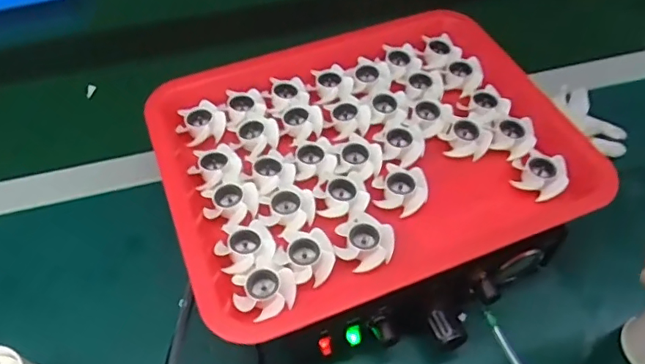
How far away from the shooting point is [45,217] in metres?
0.496

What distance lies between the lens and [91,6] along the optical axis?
72.5cm

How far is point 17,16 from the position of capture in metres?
0.727

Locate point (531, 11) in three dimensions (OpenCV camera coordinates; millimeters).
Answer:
(383, -313, 958)

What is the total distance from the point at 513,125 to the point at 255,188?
231 millimetres

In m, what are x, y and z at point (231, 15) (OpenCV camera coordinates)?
(-0.126, -0.230, 0.722)

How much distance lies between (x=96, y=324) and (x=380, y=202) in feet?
0.837

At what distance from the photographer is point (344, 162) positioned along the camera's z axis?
433 mm

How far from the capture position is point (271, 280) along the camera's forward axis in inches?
14.72

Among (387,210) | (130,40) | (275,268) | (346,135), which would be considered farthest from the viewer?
(130,40)

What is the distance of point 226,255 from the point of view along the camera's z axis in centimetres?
38.4

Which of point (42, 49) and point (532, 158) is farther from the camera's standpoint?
point (42, 49)

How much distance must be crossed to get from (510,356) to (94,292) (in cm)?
34.7

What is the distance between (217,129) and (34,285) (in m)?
0.209

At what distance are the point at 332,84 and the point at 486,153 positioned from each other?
6.03 inches

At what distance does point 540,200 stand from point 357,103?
17.5 centimetres

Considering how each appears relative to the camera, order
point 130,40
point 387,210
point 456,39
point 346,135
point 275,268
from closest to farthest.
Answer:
1. point 275,268
2. point 387,210
3. point 346,135
4. point 456,39
5. point 130,40

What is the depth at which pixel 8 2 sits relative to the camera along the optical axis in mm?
719

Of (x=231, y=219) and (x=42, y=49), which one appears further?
(x=42, y=49)

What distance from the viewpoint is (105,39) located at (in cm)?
73.9

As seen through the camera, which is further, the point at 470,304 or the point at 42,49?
the point at 42,49

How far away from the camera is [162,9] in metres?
0.744

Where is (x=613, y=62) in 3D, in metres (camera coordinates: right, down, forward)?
(0.334, -0.138, 0.600)
